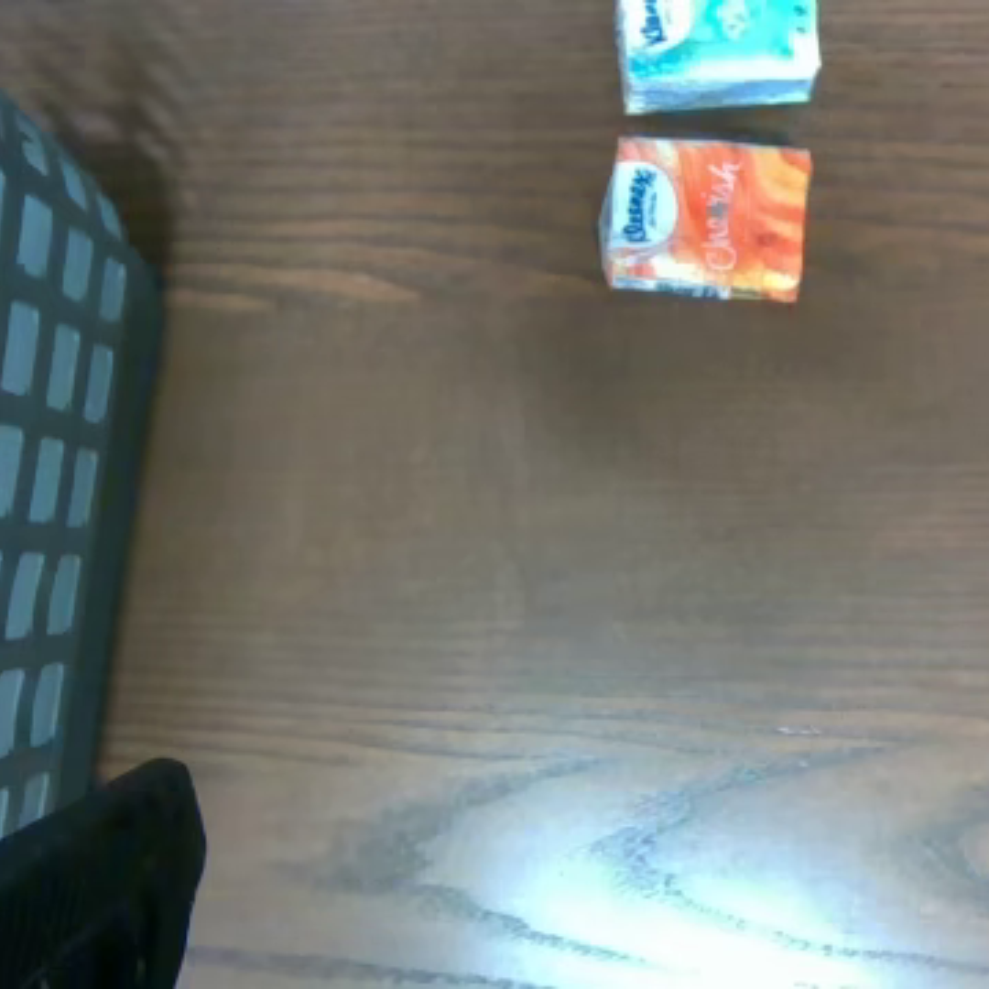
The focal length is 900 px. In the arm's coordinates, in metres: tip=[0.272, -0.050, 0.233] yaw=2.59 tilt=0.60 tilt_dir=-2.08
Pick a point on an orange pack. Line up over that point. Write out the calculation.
Orange pack: pixel (707, 196)
Where the gripper would land: (633, 678)
Offset right in the picture ~ 0.026 m
Offset up in the picture ~ 0.176 m
Picture right, in the arm's axes = (cos(yaw), sin(yaw)) = (cos(2.59), sin(2.59)) = (-0.852, 0.524)
Picture up, in the arm's axes = (-sin(yaw), cos(yaw)) = (-0.524, -0.852)
Move = offset right * picture right + offset up * picture up = 0.026 * (-0.852, 0.524) + 0.176 * (-0.524, -0.852) = (-0.114, -0.136) m
New position = tip + move = (0.272, -0.050) + (-0.114, -0.136) = (0.158, -0.186) m
Distance to move = sqrt((-0.114)**2 + (-0.136)**2) = 0.177 m
Lined up to begin with (within 0.02 m)? 0.177 >= 0.02, so no
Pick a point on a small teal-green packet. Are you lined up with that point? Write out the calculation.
Small teal-green packet: pixel (712, 53)
Where the gripper would land: (633, 678)
Offset right in the picture ~ 0.028 m
Offset up in the picture ~ 0.231 m
Picture right, in the arm's axes = (cos(yaw), sin(yaw)) = (cos(2.59), sin(2.59)) = (-0.852, 0.524)
Picture up, in the arm's axes = (-sin(yaw), cos(yaw)) = (-0.524, -0.852)
Move = offset right * picture right + offset up * picture up = 0.028 * (-0.852, 0.524) + 0.231 * (-0.524, -0.852) = (-0.145, -0.182) m
New position = tip + move = (0.272, -0.050) + (-0.145, -0.182) = (0.127, -0.232) m
Distance to move = sqrt((-0.145)**2 + (-0.182)**2) = 0.233 m
Lined up (within 0.02 m)? 0.233 >= 0.02, so no
